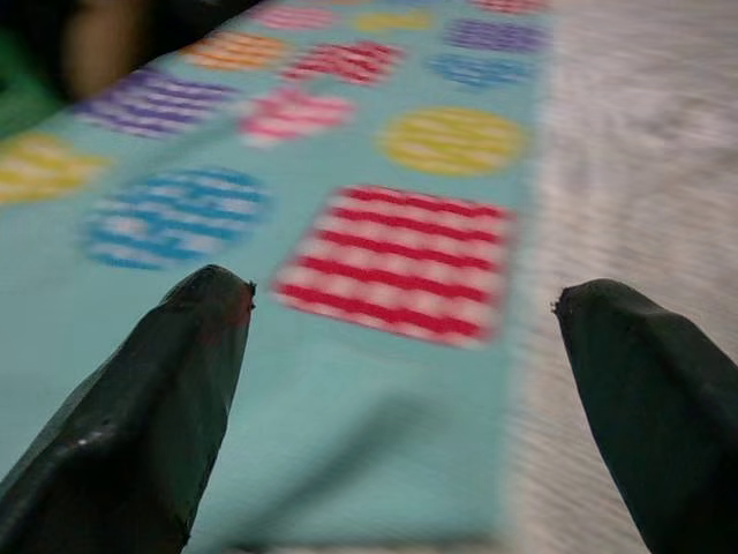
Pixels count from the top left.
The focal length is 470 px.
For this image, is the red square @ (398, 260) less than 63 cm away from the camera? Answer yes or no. yes
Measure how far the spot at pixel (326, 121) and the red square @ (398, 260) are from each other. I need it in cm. The distance of the spot at pixel (326, 121) from the red square @ (398, 260) is about 22.0 cm.
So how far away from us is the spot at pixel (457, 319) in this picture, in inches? The spot at pixel (457, 319) appears at a camera distance of 10.1 in.
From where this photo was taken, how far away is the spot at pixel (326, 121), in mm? The spot at pixel (326, 121) has a depth from the camera of 456 mm.
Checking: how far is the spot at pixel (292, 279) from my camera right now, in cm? The distance from the camera to the spot at pixel (292, 279) is 28.3 cm.
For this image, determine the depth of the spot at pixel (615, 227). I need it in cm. The depth of the spot at pixel (615, 227) is 32.6 cm.
